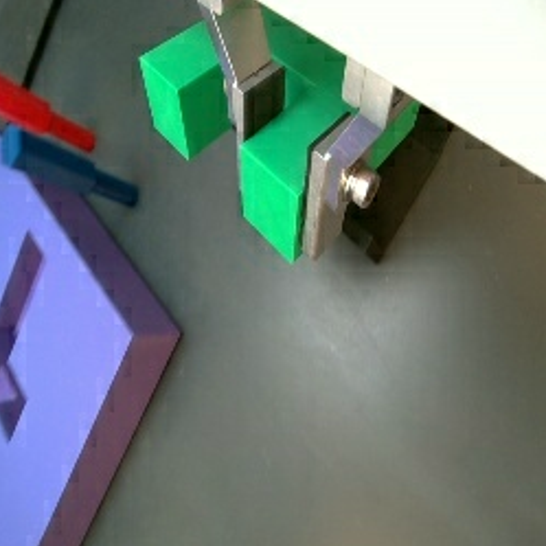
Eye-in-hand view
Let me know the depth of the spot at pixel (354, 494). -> Somewhere near 0.210 metres.
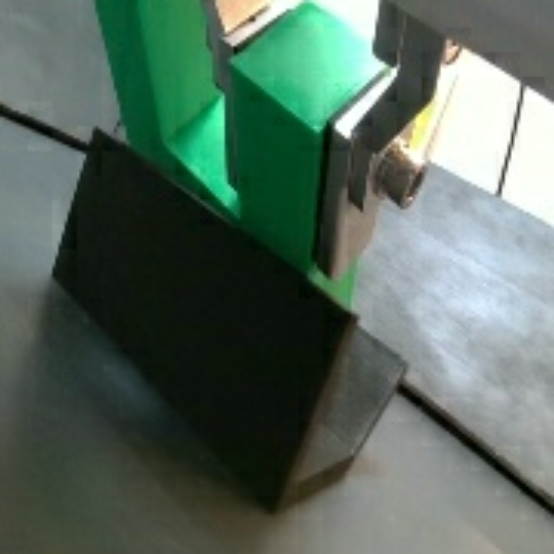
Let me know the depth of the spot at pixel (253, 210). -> Somewhere near 0.140 metres.
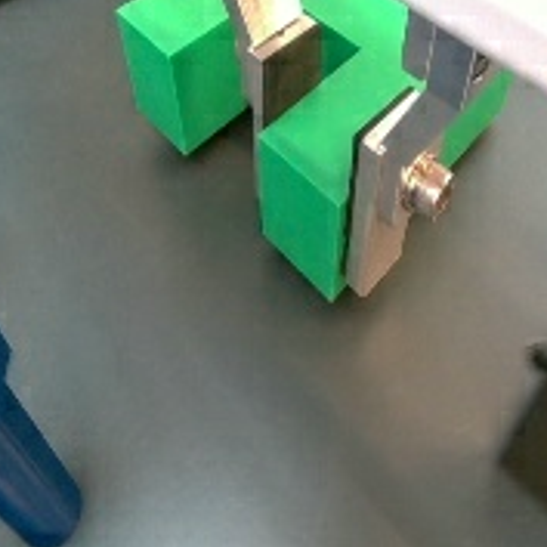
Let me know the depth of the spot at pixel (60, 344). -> Somewhere near 0.148 metres.
